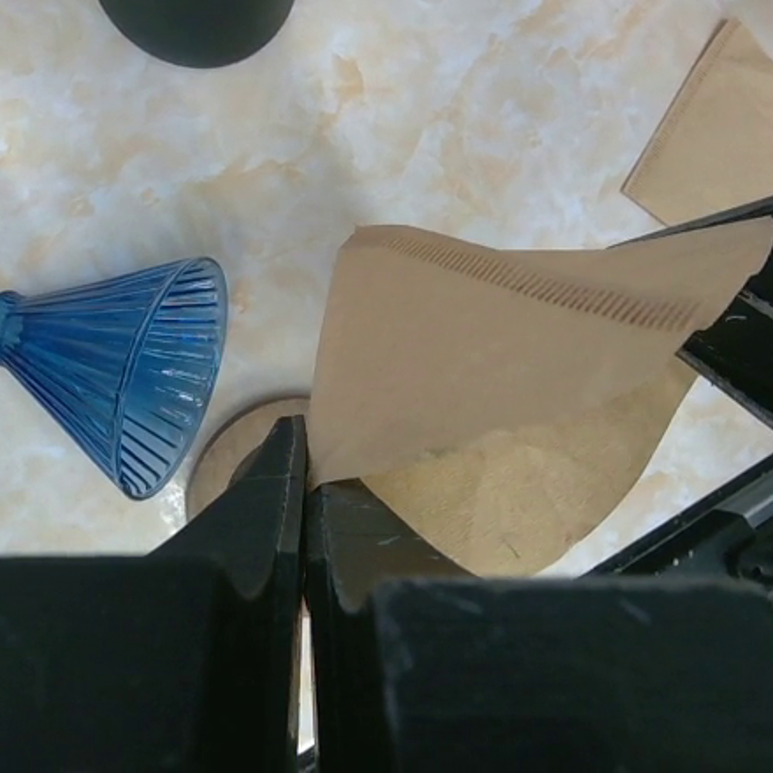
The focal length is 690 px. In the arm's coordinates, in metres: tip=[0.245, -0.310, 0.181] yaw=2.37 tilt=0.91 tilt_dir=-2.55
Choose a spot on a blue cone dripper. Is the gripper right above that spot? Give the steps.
Blue cone dripper: pixel (118, 355)
Where the gripper would land: (217, 399)
Gap right in the image ≈ -0.041 m
Gap up in the image ≈ 0.019 m
Image right, in the arm's axes = (cos(yaw), sin(yaw)) = (cos(2.37), sin(2.37)) = (-0.717, 0.697)
Image up, in the arm's axes = (-sin(yaw), cos(yaw)) = (-0.697, -0.717)
Move = gap right * image right + gap up * image up = -0.041 * (-0.717, 0.697) + 0.019 * (-0.697, -0.717) = (0.016, -0.042) m
Target = tip + move = (0.245, -0.310) + (0.016, -0.042) = (0.261, -0.352) m
Length of the move = sqrt(0.016^2 + (-0.042)^2) = 0.045 m
Lined up (within 0.02 m)? 0.045 >= 0.02, so no
